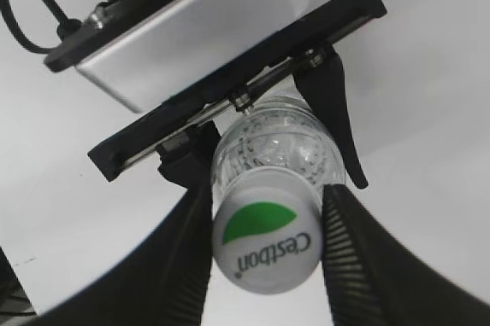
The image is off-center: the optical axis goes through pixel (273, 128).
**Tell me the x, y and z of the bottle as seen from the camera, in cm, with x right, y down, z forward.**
(0.2, 1.1, 16.3)

